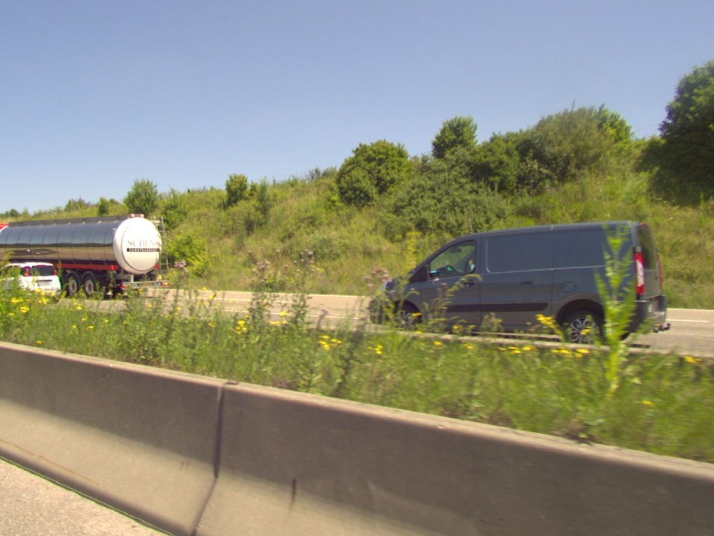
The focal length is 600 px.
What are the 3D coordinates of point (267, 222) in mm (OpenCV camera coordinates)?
(-6068, -2981, 39703)

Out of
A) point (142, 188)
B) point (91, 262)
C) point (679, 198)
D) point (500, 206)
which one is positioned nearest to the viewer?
point (91, 262)

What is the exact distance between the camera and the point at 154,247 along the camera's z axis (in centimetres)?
2336

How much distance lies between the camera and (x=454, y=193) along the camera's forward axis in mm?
32320

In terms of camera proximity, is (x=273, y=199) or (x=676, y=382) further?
(x=273, y=199)

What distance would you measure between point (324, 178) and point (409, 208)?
12069 mm

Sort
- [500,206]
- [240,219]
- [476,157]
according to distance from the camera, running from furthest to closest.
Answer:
[240,219] > [476,157] > [500,206]

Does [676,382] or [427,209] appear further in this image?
[427,209]

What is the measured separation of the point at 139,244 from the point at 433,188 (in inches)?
659

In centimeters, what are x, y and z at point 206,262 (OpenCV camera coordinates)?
(-986, -40, 3810)

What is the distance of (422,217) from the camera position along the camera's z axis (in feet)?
105

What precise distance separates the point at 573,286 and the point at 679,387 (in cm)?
651

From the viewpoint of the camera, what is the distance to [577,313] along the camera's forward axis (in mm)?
9456

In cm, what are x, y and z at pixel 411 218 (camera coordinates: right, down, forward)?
(275, -250, 3210)

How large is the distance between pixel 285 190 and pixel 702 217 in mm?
26833

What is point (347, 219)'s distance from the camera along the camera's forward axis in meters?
36.0

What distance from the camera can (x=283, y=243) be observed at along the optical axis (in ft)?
119

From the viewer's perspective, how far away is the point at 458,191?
3235 centimetres

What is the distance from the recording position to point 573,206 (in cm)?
2865

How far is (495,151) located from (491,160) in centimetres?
53

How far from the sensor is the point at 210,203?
46888 millimetres

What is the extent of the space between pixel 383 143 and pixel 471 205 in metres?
10.1

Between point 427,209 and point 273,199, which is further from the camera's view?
point 273,199
